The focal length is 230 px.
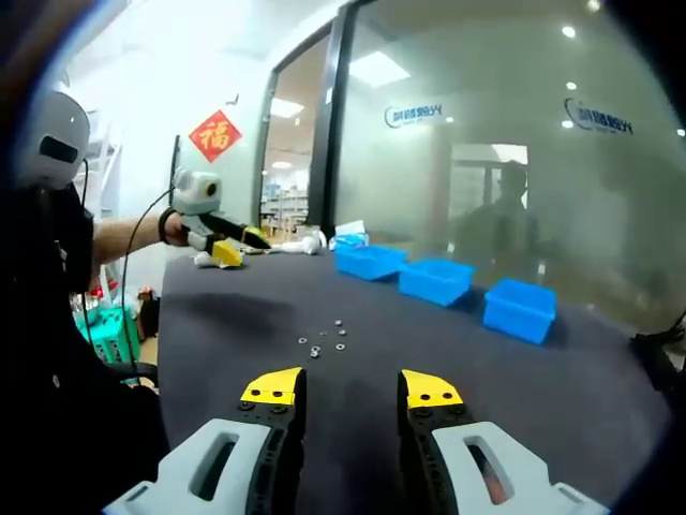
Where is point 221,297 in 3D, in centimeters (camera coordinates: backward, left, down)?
(-34.6, 23.0, 5.6)

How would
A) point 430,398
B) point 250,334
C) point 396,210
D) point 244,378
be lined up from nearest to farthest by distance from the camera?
point 430,398
point 244,378
point 250,334
point 396,210

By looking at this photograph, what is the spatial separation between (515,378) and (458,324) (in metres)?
0.14

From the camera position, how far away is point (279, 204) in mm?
1782

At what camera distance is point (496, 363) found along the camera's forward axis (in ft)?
0.70

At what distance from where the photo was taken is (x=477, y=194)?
0.55 meters

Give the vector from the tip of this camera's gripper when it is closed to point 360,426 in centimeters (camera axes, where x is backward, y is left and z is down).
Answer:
(-1.3, 0.6, 6.6)

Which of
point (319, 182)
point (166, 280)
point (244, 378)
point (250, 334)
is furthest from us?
point (319, 182)

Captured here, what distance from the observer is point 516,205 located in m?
0.48

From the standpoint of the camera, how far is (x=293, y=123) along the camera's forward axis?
1.42 metres

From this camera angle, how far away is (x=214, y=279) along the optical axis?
0.43m

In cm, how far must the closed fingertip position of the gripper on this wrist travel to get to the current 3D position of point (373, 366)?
10.3

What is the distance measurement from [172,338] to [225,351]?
0.08 metres

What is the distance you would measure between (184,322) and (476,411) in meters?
0.36

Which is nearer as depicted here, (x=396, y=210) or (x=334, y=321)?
(x=334, y=321)

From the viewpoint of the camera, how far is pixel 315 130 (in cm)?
96.8

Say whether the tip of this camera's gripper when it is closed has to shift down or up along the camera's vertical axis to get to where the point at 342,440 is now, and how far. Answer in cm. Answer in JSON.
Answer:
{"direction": "down", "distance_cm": 6.9}

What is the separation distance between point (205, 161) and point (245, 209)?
1.782 feet

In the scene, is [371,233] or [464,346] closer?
[464,346]

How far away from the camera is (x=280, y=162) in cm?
162.7

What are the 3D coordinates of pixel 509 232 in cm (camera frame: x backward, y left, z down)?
(-50.2, -41.9, -8.9)

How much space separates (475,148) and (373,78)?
578 millimetres

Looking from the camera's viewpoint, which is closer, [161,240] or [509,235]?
[161,240]

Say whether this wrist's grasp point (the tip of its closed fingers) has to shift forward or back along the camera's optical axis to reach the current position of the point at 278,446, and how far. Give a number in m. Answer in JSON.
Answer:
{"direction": "back", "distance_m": 0.080}

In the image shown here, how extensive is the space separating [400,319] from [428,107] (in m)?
0.70

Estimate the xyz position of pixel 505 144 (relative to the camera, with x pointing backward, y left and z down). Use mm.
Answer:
(-459, -420, -335)

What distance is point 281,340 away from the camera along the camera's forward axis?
0.825 feet
